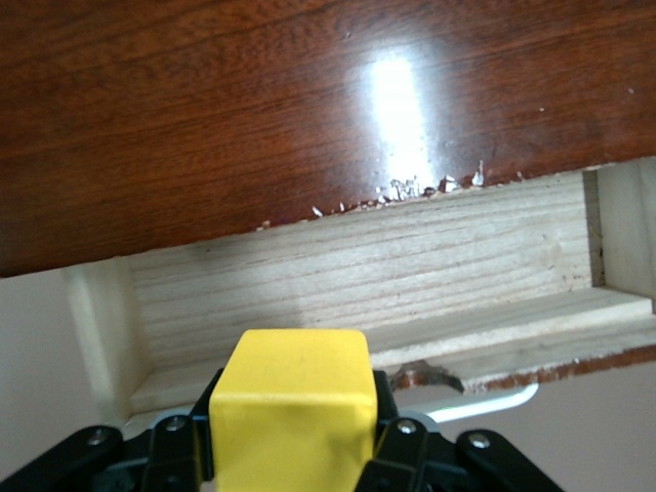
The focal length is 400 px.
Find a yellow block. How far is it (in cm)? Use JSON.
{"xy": [292, 402], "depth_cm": 11.7}
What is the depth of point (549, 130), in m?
0.168
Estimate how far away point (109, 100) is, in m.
0.156
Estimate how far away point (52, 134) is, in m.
0.155
